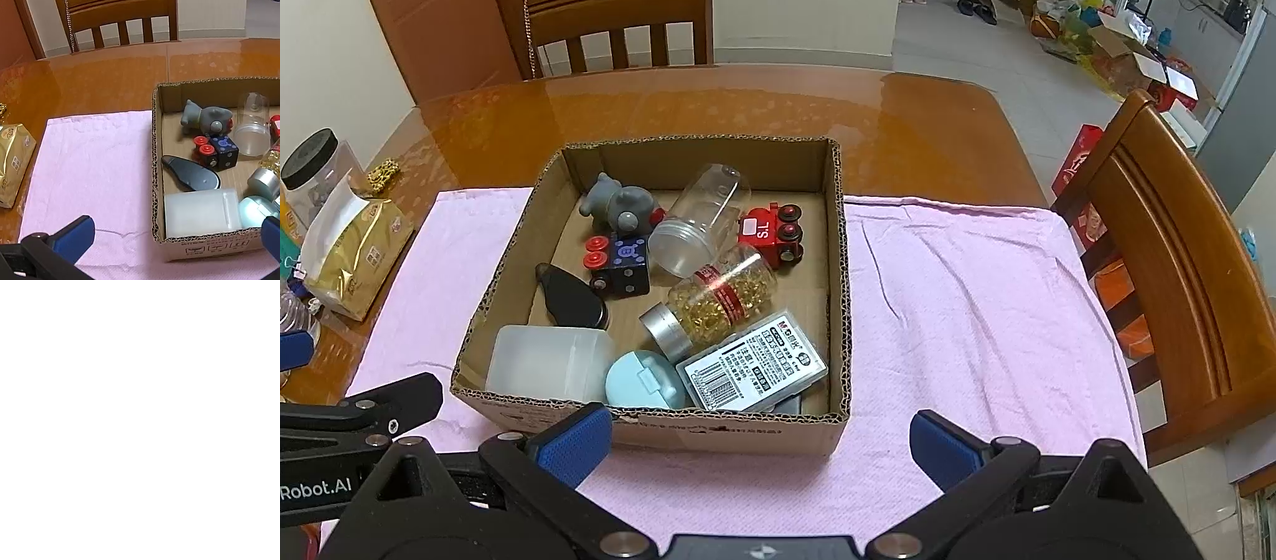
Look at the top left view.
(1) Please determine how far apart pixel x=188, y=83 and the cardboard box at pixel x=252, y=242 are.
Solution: 24.9 cm
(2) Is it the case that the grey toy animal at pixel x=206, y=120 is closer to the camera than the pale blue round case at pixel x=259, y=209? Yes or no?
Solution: No
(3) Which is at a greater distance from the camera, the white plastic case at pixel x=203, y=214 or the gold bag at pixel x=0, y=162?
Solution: The gold bag
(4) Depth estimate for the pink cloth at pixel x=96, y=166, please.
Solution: 40.0 cm
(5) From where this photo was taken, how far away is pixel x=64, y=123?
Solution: 47.7 cm
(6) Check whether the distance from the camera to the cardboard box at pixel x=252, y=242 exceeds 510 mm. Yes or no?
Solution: No
